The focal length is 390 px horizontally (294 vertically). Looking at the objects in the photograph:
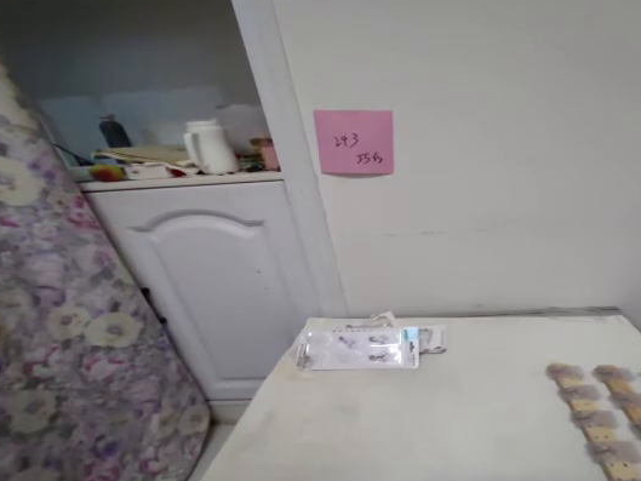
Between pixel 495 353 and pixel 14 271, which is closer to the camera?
pixel 495 353

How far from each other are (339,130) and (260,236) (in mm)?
323

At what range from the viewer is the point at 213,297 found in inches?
39.53

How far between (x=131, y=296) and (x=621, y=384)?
983mm

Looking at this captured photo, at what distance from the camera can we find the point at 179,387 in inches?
42.53

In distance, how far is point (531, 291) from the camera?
0.766 metres

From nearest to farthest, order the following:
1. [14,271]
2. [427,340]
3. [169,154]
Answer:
[427,340] → [14,271] → [169,154]

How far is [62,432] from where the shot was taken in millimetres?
890

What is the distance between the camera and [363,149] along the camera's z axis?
741 mm

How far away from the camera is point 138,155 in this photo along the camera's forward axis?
3.067 feet

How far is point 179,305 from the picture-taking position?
105.2 centimetres

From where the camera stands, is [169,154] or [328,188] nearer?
[328,188]

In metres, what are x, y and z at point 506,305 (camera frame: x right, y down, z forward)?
(0.410, 0.189, 0.795)

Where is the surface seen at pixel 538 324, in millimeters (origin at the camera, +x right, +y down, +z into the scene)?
(440, 225, 708)

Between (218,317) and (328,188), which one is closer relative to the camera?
(328,188)

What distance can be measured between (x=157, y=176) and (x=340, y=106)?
0.436 meters

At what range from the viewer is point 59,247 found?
0.886m

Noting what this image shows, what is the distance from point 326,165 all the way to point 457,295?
44.4 centimetres

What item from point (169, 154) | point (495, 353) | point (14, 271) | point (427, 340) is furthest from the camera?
point (169, 154)

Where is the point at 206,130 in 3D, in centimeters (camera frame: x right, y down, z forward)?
(-20.8, -28.2, 90.2)

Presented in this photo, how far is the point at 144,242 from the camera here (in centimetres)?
96.8

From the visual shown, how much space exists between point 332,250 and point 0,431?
693 mm

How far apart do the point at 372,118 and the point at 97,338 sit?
2.669 feet
